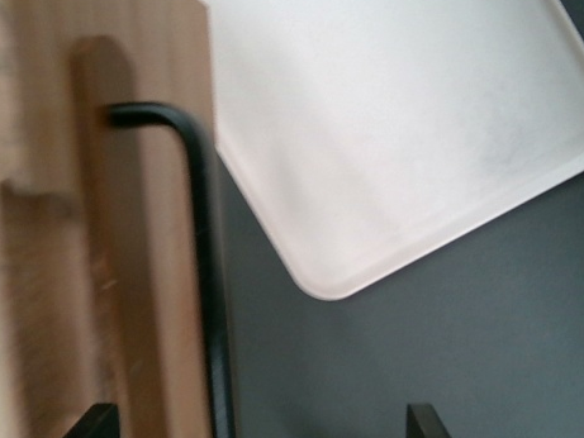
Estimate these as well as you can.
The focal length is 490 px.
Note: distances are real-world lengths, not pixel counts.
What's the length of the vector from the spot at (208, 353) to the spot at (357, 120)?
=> 27.4 cm
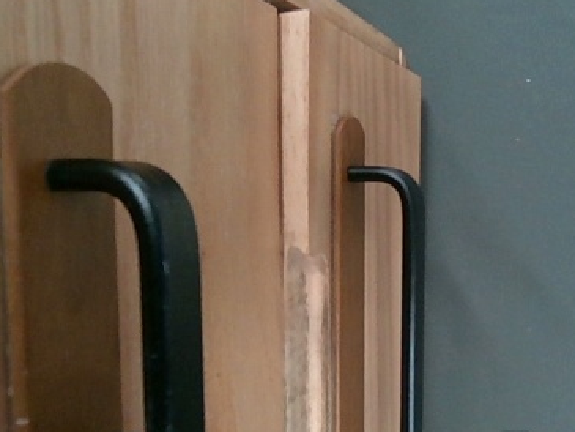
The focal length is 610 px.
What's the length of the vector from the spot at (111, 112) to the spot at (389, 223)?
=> 17.5 cm
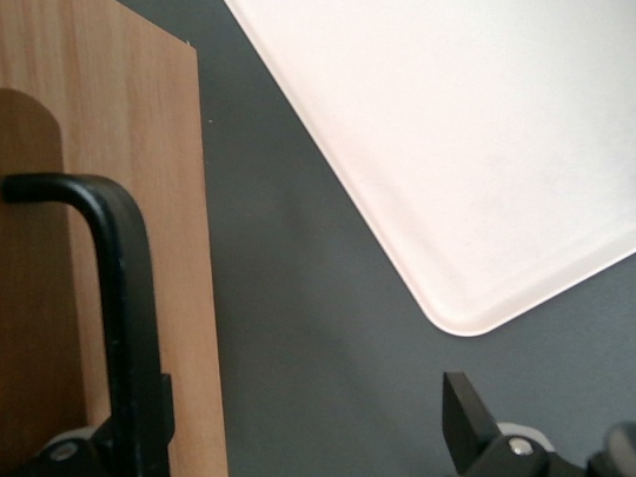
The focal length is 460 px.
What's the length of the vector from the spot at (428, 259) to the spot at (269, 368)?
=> 16.9 cm
